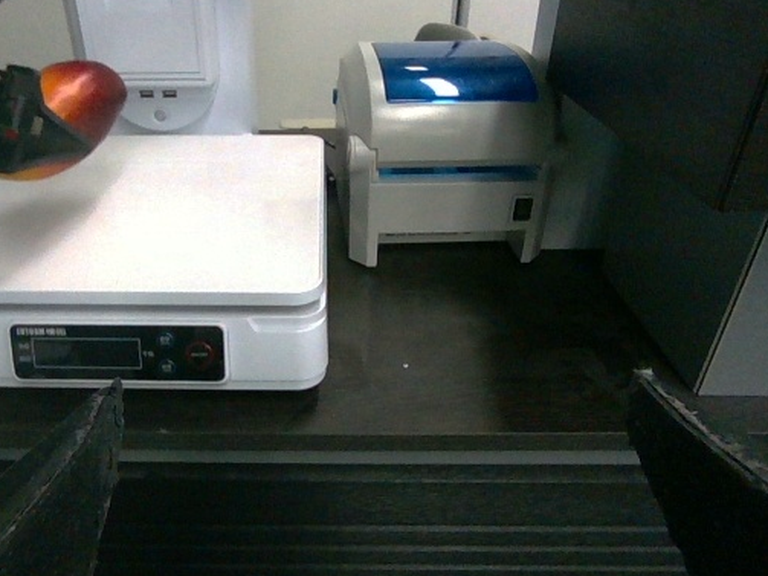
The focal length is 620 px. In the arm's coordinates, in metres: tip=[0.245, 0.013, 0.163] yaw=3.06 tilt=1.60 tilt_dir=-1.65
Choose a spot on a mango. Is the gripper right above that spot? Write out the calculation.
Mango: pixel (86, 95)
Going straight down, the gripper lands: below the picture
Error right in the picture: about -0.159 m
Error up in the picture: about 0.315 m
Picture right, in the arm's axes = (cos(yaw), sin(yaw)) = (cos(3.06), sin(3.06)) = (-0.997, 0.082)
Picture up, in the arm's axes = (-sin(yaw), cos(yaw)) = (-0.082, -0.997)
Move = error right * picture right + error up * picture up = -0.159 * (-0.997, 0.082) + 0.315 * (-0.082, -0.997) = (0.133, -0.327) m
Goal = tip + move = (0.245, 0.013) + (0.133, -0.327) = (0.378, -0.314) m
Distance to move = sqrt(0.133^2 + (-0.327)^2) = 0.353 m
Lined up (within 0.02 m)? 0.353 >= 0.02, so no
